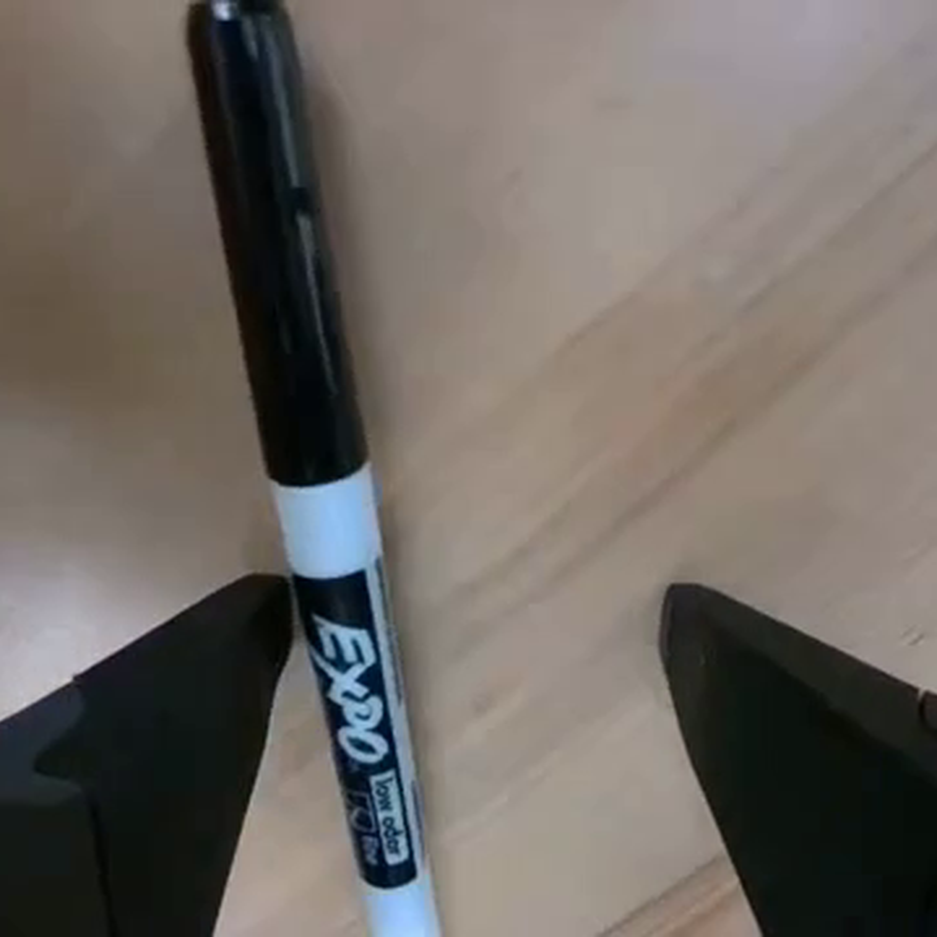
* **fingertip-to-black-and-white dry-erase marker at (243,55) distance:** 74 mm
